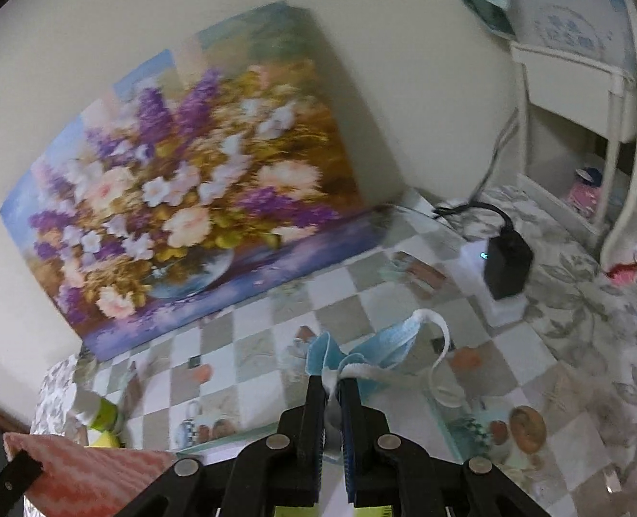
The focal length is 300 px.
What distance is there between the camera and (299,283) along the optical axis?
1.473 ft

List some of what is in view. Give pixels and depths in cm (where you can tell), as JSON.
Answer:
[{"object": "white strap", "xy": [445, 341]}, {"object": "checkered tablecloth", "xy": [371, 304], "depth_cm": 37.3}, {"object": "black charger", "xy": [508, 261], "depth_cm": 24.7}]

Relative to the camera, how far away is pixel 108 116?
307 mm

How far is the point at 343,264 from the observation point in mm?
449

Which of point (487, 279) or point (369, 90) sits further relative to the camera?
point (369, 90)

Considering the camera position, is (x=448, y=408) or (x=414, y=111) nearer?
(x=448, y=408)

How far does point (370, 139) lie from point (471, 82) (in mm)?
217

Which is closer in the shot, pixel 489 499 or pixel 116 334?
pixel 489 499

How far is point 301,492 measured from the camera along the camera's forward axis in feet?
0.187

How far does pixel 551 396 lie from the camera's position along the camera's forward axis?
0.693 feet

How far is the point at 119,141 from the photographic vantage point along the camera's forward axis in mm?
329

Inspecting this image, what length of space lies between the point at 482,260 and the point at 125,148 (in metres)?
0.505

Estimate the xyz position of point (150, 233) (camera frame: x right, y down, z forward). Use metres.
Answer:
(-0.252, -0.046, 0.395)

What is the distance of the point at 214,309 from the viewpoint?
465 millimetres

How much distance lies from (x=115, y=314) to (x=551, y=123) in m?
0.969

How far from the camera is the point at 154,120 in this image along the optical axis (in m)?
0.328

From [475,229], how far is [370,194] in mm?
194

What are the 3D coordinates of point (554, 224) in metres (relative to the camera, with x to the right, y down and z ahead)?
(0.388, -0.076, 0.377)
